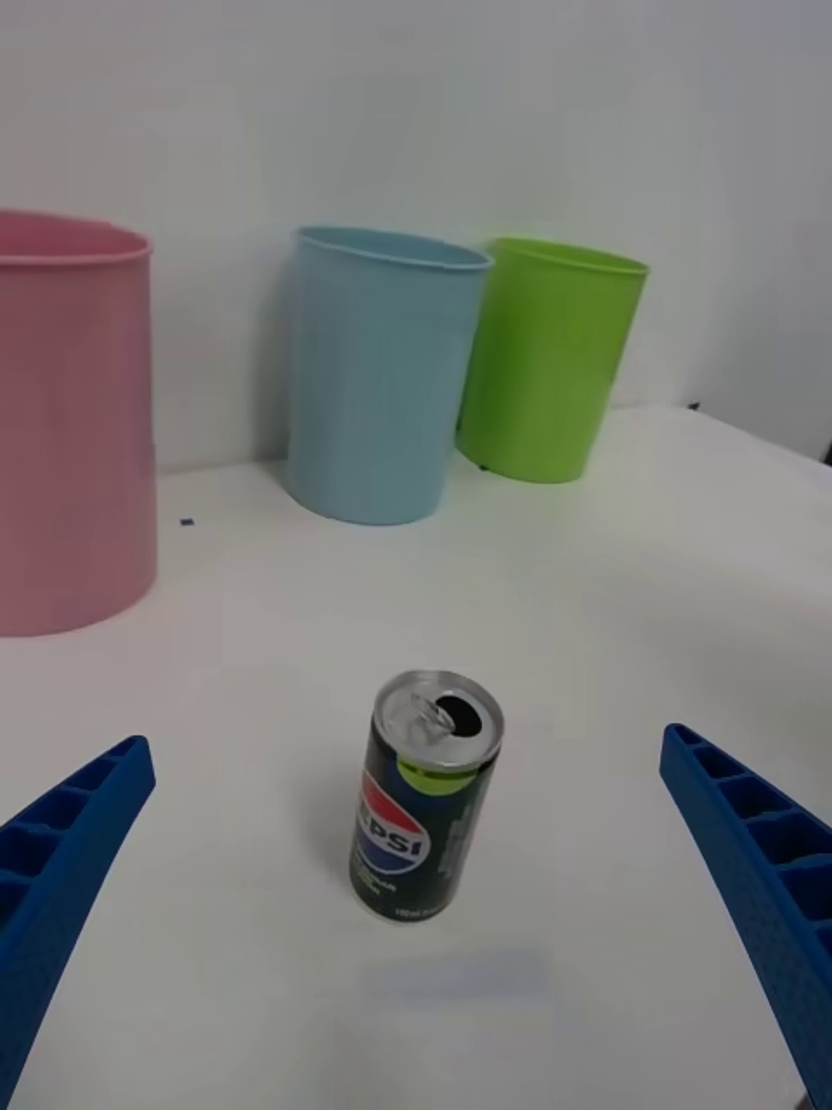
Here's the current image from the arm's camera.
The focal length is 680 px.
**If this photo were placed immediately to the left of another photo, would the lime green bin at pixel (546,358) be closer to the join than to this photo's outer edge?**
yes

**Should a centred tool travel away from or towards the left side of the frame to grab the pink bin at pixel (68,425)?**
towards

